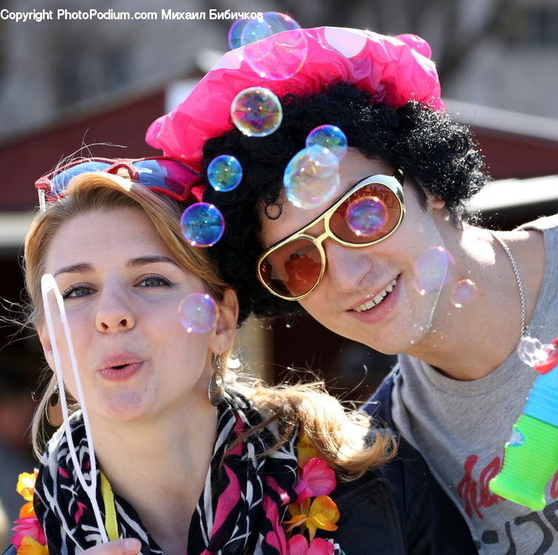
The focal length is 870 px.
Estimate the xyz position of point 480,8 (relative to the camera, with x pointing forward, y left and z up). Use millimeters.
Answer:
(19281, -4451, 5934)

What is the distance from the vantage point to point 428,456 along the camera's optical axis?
2.74 meters

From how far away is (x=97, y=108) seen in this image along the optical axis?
18.3 ft

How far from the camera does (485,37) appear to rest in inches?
752

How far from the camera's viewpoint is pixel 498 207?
3.63 meters

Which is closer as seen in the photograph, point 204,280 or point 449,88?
point 204,280

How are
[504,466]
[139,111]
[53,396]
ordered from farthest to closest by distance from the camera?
[139,111] > [53,396] > [504,466]

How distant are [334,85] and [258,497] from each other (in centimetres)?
120

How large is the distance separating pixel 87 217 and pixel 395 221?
0.87 metres

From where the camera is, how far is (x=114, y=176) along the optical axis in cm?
247

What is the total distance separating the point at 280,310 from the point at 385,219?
67cm

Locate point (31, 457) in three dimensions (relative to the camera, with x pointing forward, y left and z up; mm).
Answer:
(5703, 1612, -1173)

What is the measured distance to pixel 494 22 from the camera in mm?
19281

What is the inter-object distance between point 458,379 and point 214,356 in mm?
742

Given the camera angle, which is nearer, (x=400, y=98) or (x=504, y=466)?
(x=504, y=466)

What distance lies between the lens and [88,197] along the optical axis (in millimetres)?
2516

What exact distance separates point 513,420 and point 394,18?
16.9 metres

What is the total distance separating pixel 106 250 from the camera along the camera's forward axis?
2.39 m

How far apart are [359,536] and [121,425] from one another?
72cm

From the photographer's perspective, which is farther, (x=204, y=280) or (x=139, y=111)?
(x=139, y=111)

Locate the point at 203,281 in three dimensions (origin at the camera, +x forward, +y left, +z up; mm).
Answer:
(2531, 220, -11)

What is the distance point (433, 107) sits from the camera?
2.71 metres

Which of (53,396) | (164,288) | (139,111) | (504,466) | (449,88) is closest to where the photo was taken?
(504,466)
